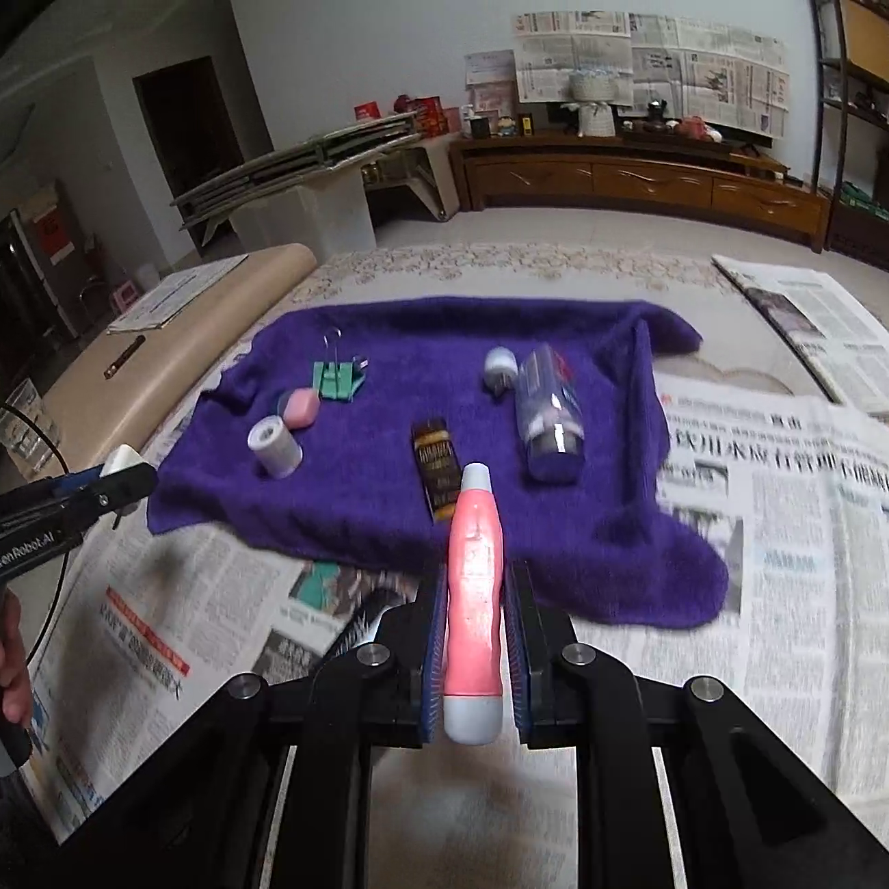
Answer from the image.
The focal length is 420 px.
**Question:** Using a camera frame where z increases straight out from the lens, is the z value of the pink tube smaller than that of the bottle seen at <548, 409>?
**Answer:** yes

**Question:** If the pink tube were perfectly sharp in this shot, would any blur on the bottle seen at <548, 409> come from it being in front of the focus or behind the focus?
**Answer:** behind the focus

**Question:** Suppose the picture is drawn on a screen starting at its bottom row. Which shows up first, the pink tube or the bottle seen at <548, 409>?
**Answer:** the pink tube

